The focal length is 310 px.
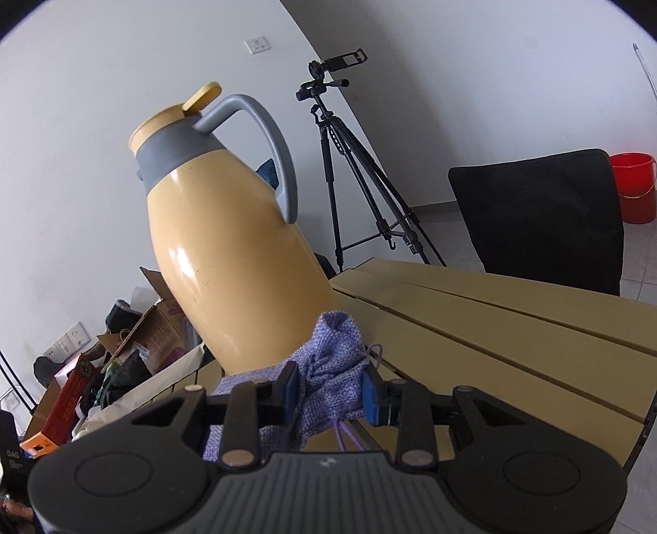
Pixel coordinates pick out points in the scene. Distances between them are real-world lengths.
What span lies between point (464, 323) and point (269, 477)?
270 millimetres

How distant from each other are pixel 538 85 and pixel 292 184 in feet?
6.19

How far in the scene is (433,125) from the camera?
197.3cm

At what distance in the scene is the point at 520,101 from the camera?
4.276ft

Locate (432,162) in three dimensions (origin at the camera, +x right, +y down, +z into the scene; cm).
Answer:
(82.7, -108.1, 222.1)

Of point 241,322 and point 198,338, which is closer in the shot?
point 241,322

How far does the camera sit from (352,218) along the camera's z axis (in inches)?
46.93

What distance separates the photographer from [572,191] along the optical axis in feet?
0.93

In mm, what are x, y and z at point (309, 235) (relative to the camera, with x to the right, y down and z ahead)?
(-82, -233, 1156)

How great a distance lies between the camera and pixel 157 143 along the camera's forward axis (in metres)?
0.21

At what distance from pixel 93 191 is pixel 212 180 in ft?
3.44

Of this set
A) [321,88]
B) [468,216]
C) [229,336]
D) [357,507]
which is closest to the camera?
[357,507]

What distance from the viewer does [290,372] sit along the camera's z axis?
11.5 centimetres

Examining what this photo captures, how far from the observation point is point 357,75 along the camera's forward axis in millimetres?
2143

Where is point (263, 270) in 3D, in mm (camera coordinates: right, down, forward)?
(-53, -20, 239)

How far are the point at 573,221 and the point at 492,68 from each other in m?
1.77

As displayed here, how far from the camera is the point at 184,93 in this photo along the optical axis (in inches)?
35.46

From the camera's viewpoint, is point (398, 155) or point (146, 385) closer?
point (146, 385)

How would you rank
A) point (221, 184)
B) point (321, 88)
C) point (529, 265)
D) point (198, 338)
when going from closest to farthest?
point (221, 184) → point (529, 265) → point (198, 338) → point (321, 88)

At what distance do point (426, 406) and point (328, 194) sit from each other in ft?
3.79

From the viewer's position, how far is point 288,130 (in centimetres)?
106.3

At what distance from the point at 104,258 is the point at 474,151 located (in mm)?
2274

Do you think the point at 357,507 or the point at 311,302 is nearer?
the point at 357,507
